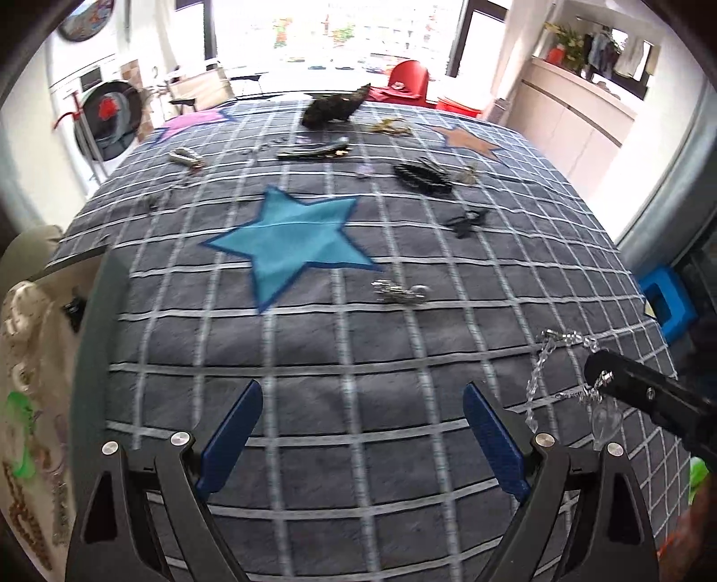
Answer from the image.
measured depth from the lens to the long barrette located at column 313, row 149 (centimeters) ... 27
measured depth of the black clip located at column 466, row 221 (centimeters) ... 23
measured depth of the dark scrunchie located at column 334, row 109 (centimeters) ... 30
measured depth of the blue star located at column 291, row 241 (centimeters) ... 20
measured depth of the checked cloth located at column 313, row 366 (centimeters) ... 15
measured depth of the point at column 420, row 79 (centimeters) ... 120
